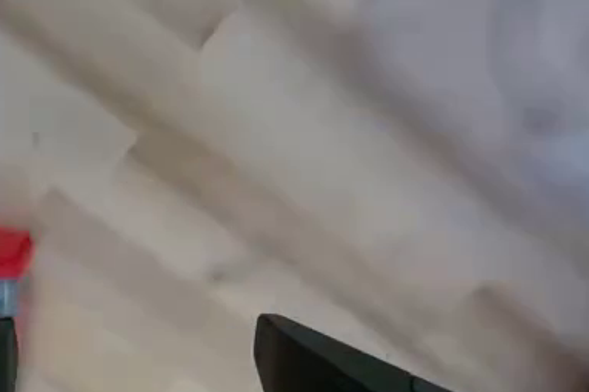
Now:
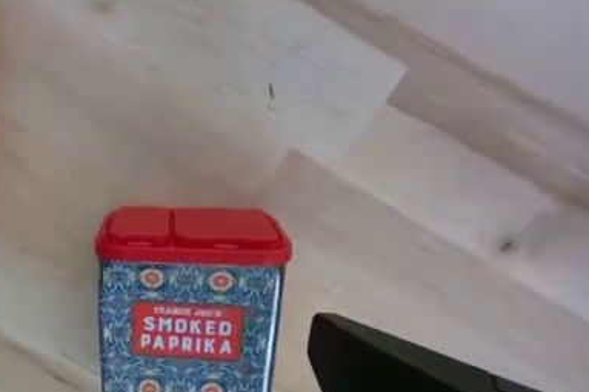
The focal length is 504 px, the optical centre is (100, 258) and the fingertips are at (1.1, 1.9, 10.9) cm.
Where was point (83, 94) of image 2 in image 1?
out of view
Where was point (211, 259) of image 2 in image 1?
out of view
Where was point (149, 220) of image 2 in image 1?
out of view
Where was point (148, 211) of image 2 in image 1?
out of view
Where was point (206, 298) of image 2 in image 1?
out of view
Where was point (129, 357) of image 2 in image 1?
out of view
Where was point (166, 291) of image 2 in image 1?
out of view
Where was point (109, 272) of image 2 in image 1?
out of view
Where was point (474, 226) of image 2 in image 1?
[192, 260]
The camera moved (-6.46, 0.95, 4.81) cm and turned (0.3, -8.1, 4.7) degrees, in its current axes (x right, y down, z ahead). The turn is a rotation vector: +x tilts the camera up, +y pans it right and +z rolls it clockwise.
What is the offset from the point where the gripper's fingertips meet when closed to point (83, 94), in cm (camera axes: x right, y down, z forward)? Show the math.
In image 1: out of view, so can't triangulate
Depth ≈ 19.5 cm
Right of the camera = (x - centre x) · depth / focal length = (83 - 100) · 19.5 / 504 = -0.7 cm
Down from the camera = (y - centre y) · depth / focal length = (94 - 258) · 19.5 / 504 = -6.3 cm
From the fingertips = (right, down, depth) - fingertips = (-0.7, -6.3, 19.5) - (1.1, 1.9, 10.9) = (-1.8, -8.2, 8.6) cm
Between the fingers? no
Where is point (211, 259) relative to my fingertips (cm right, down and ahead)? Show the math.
In image 1: out of view, so can't triangulate
Depth ≈ 16.1 cm
Right of the camera = (x - centre x) · depth / focal length = (211 - 100) · 16.1 / 504 = 3.5 cm
Down from the camera = (y - centre y) · depth / focal length = (259 - 258) · 16.1 / 504 = 0.0 cm
From the fingertips = (right, down, depth) - fingertips = (3.5, 0.0, 16.1) - (1.1, 1.9, 10.9) = (2.4, -1.9, 5.2) cm
Between the fingers? no
